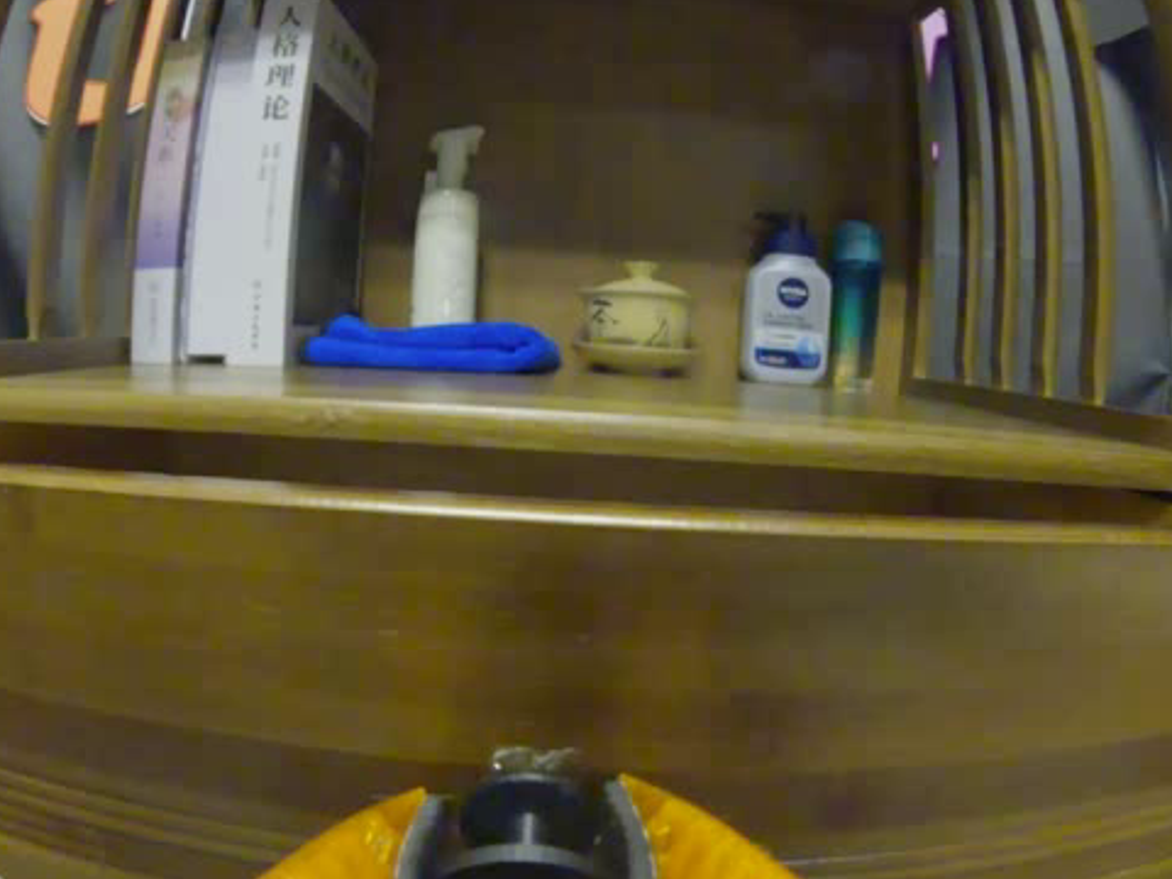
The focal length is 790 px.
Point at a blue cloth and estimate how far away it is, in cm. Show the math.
Position in the image: (509, 347)
Endpoints: (309, 339), (557, 350)
Size in the image = √((557 - 309)² + (350 - 339)²) = 248 px
Physical size ≈ 14.0 cm
Distance from the camera = focal length · physical size / size in the image = 790 · 14.0 / 248 = 44.6 cm
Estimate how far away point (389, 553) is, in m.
0.130
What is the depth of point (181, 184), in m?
0.393
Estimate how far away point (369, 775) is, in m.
0.138
